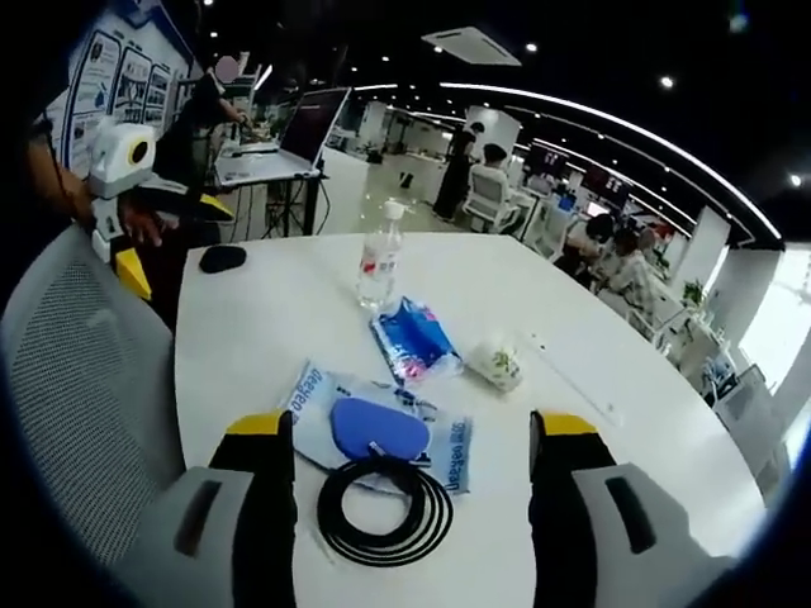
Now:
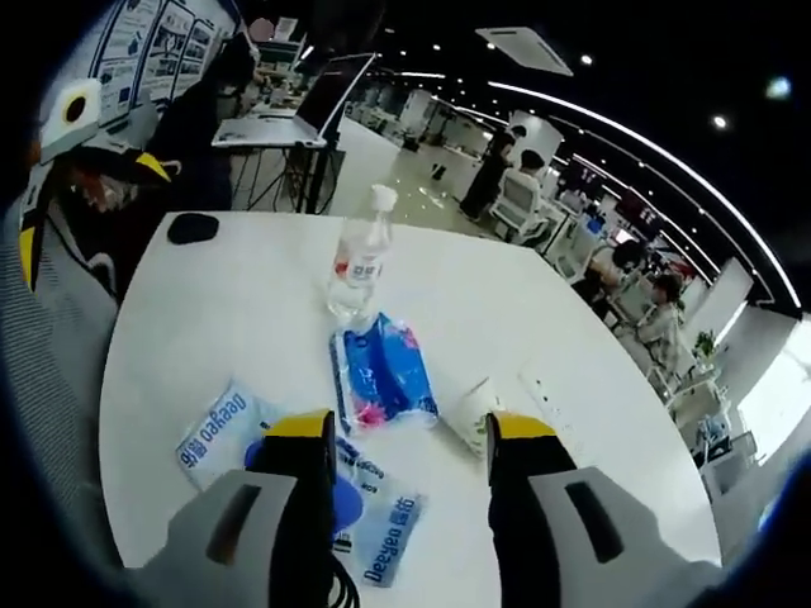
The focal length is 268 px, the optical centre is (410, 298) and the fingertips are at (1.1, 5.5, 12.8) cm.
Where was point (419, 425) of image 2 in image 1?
[451, 372]
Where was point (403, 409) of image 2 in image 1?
[437, 363]
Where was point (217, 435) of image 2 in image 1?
[305, 403]
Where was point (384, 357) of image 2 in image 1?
[416, 327]
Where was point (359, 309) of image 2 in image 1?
[383, 299]
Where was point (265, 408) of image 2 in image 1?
[337, 376]
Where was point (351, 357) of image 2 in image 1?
[390, 334]
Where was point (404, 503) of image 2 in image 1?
[458, 426]
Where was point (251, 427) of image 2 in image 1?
[330, 393]
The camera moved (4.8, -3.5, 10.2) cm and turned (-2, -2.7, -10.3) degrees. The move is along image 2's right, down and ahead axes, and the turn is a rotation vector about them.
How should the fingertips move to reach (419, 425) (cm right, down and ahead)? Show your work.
Same point in image 1: (451, 372)
Lens distortion: too large to triangulate
Depth by eye ≈ 27.6 cm
Right of the camera ≈ 1.0 cm
Down from the camera ≈ 14.2 cm
Offset = (right, down, depth) − fingertips = (1.0, 14.2, 27.6) − (1.1, 5.5, 12.8) = (-0.1, 8.7, 14.8) cm
Between the fingers? no
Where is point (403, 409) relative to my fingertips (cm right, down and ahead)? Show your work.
Same point in image 1: (437, 363)
Lens distortion: too large to triangulate
Depth by eye ≈ 24.2 cm
Right of the camera ≈ -0.7 cm
Down from the camera ≈ 10.7 cm
Offset = (right, down, depth) − fingertips = (-0.7, 10.7, 24.2) − (1.1, 5.5, 12.8) = (-1.8, 5.2, 11.4) cm
Between the fingers? no
